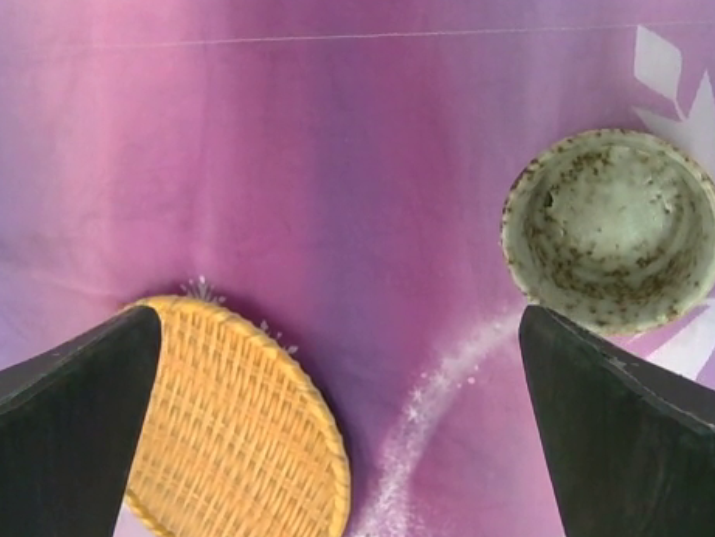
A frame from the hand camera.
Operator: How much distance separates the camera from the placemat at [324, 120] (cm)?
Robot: 27.2 cm
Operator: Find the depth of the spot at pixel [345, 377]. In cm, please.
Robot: 31.0 cm
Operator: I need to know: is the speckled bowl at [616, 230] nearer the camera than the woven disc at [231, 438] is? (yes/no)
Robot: yes
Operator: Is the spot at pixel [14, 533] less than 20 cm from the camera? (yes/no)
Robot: yes
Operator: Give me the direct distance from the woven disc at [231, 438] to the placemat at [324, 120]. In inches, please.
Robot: 7.6 in
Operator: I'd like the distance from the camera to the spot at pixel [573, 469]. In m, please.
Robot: 0.118 m
